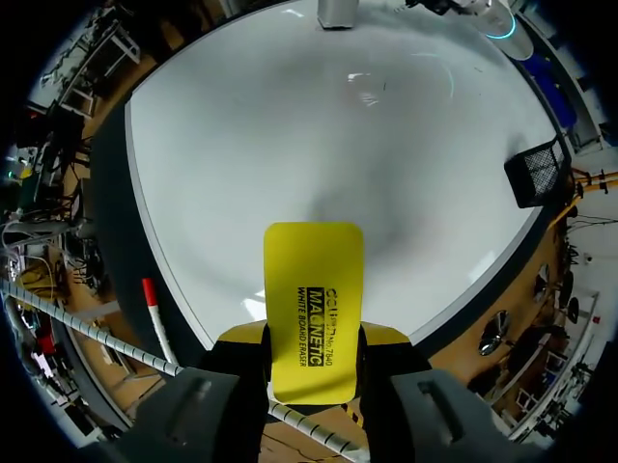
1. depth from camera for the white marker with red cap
19.2 centimetres.
